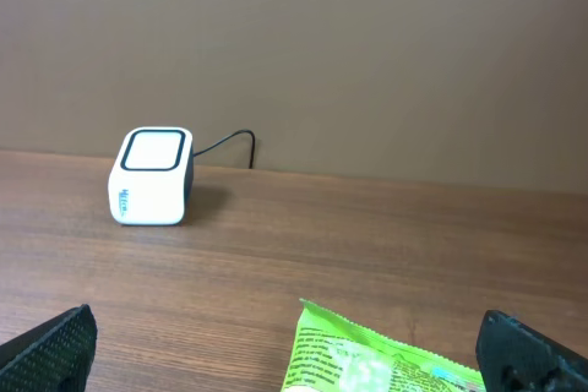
Relative to my fingers, the small white scanner at [150, 181] is on my left.
The z-distance from the camera to the small white scanner at [150, 181] is 46.4 cm.
